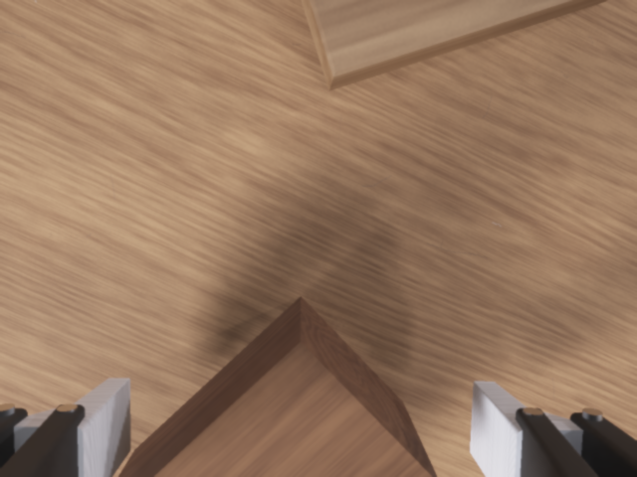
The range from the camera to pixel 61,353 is 0.175 meters.
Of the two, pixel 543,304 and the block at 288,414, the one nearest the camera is the block at 288,414.
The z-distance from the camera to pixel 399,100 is 0.170 meters.
